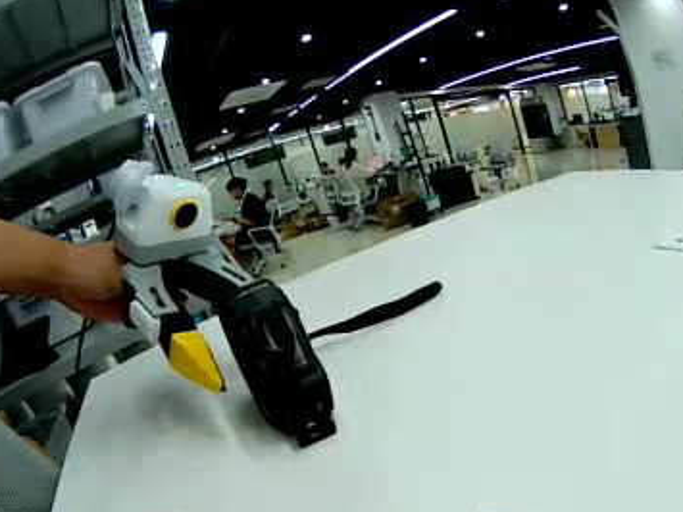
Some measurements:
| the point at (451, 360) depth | 25.5 centimetres |
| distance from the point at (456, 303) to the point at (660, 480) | 24.8 centimetres |
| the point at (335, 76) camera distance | 566.2 centimetres |
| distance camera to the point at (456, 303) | 34.9 centimetres |
